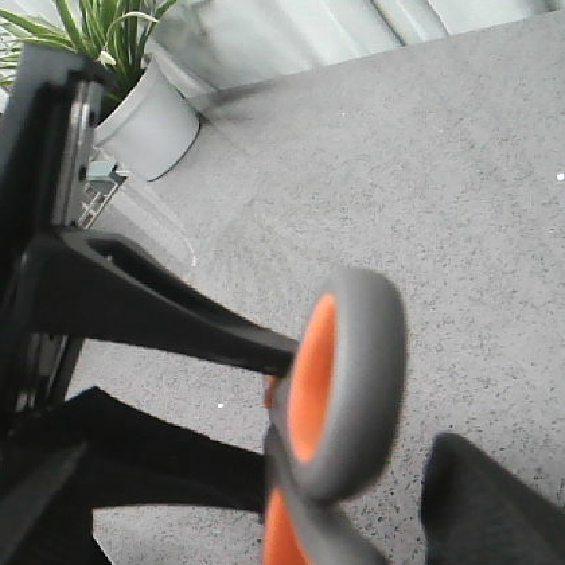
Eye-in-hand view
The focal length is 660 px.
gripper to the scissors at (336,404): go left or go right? right
